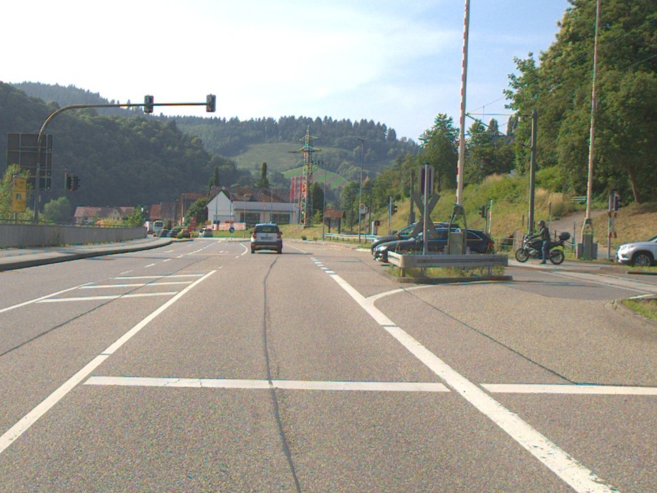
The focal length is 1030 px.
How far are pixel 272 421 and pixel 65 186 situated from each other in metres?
42.1

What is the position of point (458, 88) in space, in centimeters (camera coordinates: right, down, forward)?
(376, -437, 2991)

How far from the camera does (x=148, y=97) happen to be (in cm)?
4838

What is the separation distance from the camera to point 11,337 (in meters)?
12.8

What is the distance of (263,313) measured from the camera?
17217 millimetres

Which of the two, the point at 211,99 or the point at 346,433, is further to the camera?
the point at 211,99

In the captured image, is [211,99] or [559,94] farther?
[559,94]

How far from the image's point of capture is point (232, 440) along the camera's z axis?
713 cm

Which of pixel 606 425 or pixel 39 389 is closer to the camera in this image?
pixel 606 425

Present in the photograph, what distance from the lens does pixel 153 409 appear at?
26.8ft

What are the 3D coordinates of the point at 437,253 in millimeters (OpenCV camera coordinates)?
(2897, 175, 27805)

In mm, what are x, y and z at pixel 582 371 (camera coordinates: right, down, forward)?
(2648, 1242, 11013)

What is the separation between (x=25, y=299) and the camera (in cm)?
1890

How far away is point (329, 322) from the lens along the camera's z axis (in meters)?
15.8

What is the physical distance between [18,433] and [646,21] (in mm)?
70148

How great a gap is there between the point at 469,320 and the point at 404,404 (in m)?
7.98

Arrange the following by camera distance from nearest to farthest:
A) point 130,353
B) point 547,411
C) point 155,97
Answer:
1. point 547,411
2. point 130,353
3. point 155,97

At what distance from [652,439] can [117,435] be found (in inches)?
150

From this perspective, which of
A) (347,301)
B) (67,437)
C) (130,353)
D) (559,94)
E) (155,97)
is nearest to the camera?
(67,437)

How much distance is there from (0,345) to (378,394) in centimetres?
515

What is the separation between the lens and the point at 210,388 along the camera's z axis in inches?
365

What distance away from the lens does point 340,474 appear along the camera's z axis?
248 inches

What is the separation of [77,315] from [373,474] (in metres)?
10.7
